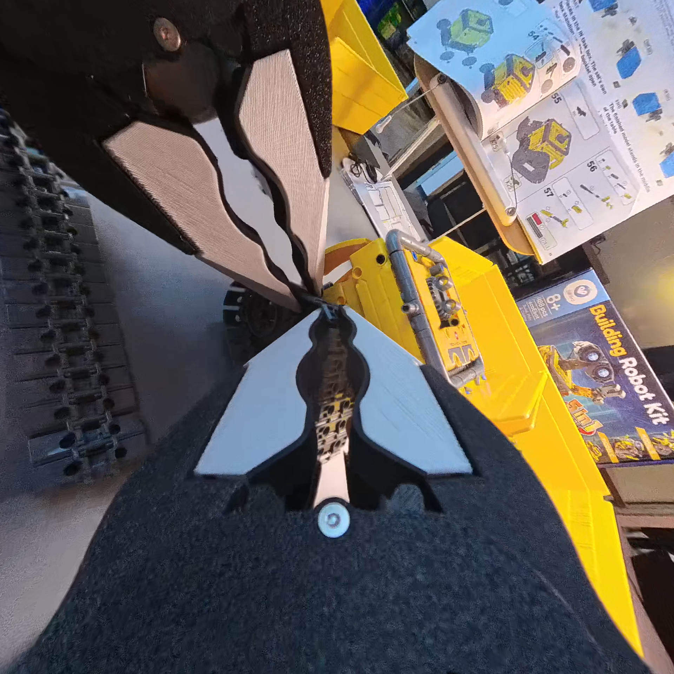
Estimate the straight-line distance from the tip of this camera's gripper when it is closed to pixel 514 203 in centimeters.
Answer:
36.0

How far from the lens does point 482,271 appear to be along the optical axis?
519 millimetres

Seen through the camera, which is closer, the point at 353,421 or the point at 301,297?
the point at 353,421

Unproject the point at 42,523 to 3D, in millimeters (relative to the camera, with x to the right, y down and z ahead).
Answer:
(-116, 73, 111)

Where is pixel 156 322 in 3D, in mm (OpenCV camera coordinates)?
(-108, -9, 169)

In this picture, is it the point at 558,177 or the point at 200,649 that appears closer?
the point at 200,649

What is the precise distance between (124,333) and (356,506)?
0.195m

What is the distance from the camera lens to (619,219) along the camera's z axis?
35.7cm

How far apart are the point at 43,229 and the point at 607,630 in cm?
24.0

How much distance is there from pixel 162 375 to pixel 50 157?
111 millimetres

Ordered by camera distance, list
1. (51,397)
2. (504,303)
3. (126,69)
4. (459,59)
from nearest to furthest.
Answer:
(126,69) → (51,397) → (459,59) → (504,303)

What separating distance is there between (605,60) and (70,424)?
2.028 ft

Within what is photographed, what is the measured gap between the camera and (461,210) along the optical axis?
2.120 m

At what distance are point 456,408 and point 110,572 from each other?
8.1 cm

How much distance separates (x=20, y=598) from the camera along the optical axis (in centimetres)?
10.1

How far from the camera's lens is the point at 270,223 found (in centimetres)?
27.7

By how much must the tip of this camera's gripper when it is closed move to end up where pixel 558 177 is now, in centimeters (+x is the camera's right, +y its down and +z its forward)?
(28.7, -19.2, 21.4)

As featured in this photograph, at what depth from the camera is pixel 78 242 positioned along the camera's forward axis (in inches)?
6.09

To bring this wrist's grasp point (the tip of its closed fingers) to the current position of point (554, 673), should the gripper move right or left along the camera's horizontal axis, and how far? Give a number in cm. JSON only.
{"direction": "right", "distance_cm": 2.8}

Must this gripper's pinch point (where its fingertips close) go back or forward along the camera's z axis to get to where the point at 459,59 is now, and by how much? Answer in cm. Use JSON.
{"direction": "forward", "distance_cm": 18.9}

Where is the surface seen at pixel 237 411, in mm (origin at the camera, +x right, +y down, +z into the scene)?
(-27, 20, 78)

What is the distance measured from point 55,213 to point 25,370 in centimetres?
8.4

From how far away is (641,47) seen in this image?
33.6 cm

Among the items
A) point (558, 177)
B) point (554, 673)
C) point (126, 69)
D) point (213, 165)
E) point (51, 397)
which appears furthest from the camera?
point (558, 177)

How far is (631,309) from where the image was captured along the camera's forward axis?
295.9cm

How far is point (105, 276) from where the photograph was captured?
0.157 metres
